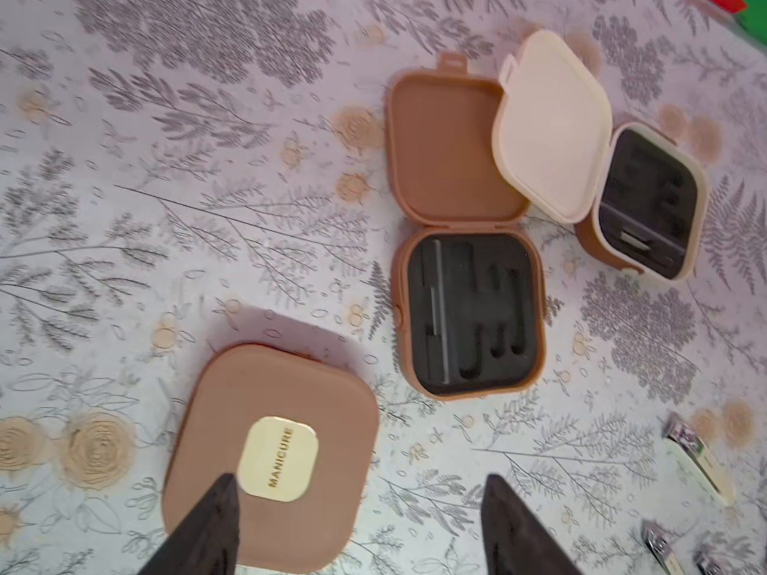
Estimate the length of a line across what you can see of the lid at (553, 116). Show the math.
Actual size ≈ 11.8 cm
Edges: (543, 210), (562, 40)
Size in pixels = √((562 - 543)² + (210 - 40)²) = 171 px
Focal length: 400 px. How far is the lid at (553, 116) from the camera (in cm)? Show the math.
Depth = focal length × actual size / size in pixels = 400 × 11.8 / 171 = 27.6 cm
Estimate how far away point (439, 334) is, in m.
0.26
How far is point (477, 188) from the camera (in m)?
0.29
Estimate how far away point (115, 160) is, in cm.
22.9
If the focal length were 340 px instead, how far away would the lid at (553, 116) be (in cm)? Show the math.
Depth = focal length × actual size / size in pixels = 340 × 11.8 / 171 = 23.5 cm
